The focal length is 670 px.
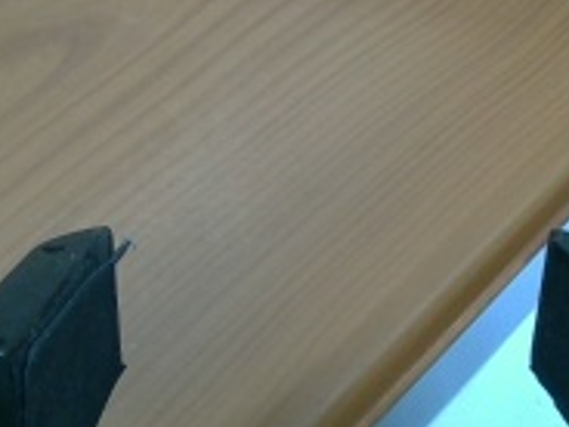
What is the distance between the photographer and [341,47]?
0.594 ft

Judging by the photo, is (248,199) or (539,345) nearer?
(539,345)

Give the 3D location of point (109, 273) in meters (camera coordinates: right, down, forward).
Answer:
(-0.024, 0.008, 0.092)

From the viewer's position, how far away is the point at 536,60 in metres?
0.182

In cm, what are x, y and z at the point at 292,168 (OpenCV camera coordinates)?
(0.2, -1.1, 16.4)

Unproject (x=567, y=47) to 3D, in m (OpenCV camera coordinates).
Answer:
(0.076, -0.044, 0.184)

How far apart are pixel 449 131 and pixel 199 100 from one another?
63 mm

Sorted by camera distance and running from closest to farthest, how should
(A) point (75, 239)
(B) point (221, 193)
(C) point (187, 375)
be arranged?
(A) point (75, 239), (C) point (187, 375), (B) point (221, 193)

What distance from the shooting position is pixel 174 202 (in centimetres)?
15.8

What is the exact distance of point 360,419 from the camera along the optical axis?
12.7 centimetres

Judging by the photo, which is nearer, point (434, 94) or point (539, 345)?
point (539, 345)

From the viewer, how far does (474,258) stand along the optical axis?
155 millimetres

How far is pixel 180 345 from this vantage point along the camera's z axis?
14.2 cm

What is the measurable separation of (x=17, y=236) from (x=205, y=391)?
0.057 meters

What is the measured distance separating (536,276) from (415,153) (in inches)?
1.60

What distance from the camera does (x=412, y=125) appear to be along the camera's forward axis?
17.1 cm

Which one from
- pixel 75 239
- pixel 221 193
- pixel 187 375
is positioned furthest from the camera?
pixel 221 193

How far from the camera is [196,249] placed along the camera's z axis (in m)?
0.153

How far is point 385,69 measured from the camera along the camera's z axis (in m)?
0.178

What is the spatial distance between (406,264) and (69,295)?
0.091 meters

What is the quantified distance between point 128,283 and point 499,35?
0.119 metres

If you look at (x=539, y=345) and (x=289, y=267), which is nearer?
(x=539, y=345)
